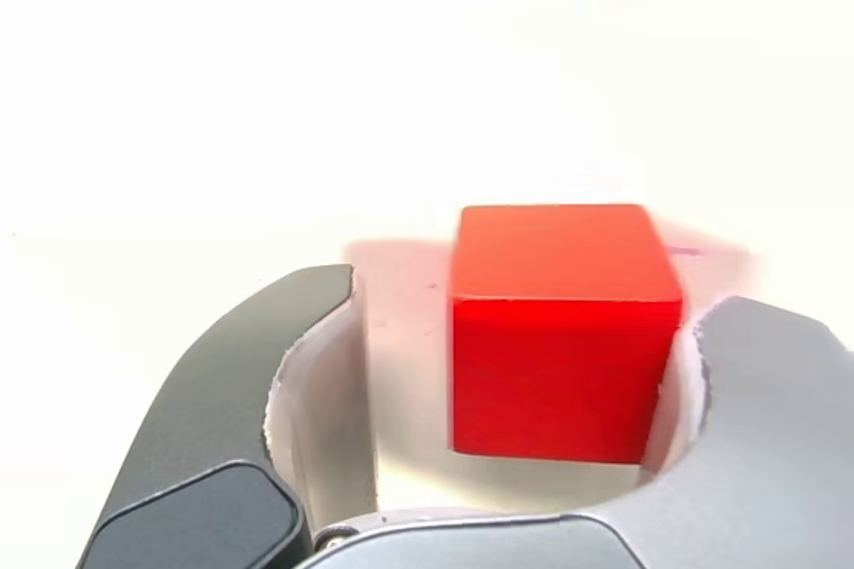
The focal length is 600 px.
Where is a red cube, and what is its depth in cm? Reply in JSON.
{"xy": [566, 299], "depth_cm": 9.4}
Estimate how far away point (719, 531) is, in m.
0.06
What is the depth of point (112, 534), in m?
0.07
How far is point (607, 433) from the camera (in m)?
0.10
